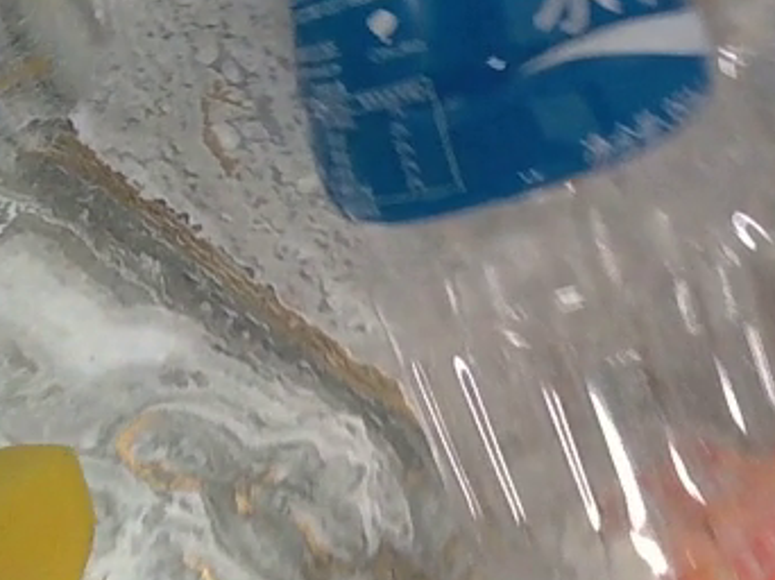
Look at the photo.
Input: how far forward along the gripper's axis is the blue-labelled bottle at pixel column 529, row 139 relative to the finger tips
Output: Roughly 1.4 in.
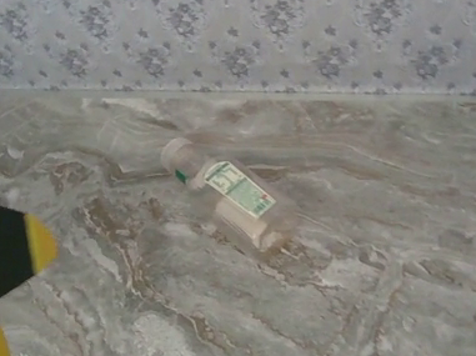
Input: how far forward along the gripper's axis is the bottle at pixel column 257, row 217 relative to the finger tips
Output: Roughly 12.1 in.
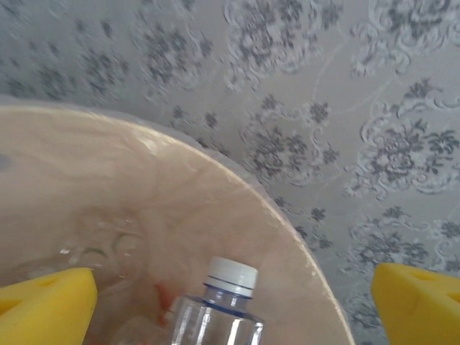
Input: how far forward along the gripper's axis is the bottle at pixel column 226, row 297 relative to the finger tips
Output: Roughly 2.2 in.
